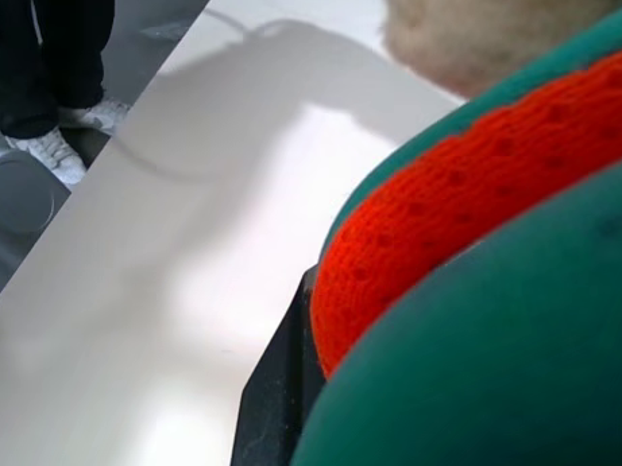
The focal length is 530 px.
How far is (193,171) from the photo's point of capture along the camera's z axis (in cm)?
28.3

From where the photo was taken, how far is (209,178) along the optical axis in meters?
0.283

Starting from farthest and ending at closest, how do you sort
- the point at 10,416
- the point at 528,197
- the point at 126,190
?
the point at 126,190 → the point at 10,416 → the point at 528,197

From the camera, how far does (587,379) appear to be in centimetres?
5.0

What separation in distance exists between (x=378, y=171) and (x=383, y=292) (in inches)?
0.59

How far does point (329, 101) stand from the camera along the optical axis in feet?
1.128

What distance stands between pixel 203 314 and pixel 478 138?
7.53 inches

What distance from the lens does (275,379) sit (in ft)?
0.237

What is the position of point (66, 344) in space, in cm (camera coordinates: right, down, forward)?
(-9.7, 4.4, 21.3)

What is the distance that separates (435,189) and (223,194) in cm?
22.6

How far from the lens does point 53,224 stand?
24.9 cm

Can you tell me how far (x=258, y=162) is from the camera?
11.68 inches

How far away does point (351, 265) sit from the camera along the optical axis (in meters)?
0.065

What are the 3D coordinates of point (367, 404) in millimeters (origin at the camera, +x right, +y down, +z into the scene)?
(6, 19, 60)

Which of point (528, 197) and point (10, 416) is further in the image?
point (10, 416)

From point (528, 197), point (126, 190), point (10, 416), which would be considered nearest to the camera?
point (528, 197)

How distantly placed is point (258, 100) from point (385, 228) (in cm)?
28.3

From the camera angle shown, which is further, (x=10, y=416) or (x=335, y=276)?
(x=10, y=416)

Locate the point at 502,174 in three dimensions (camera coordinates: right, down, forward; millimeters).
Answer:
(21, -6, 58)

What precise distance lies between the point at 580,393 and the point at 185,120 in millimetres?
286

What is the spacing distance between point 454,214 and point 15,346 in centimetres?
20.3

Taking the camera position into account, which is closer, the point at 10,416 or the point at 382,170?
the point at 382,170

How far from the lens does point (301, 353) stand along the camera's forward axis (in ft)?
0.238
